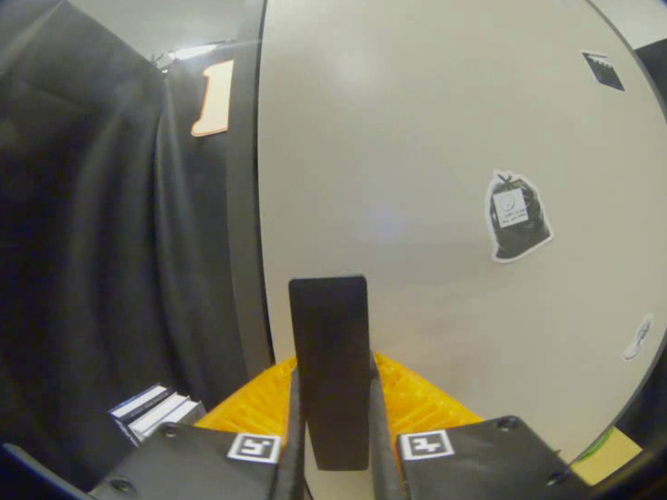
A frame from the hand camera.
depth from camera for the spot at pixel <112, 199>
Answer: 0.598 metres
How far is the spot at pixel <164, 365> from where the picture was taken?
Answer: 0.612 metres
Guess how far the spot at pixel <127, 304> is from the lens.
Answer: 0.600 metres
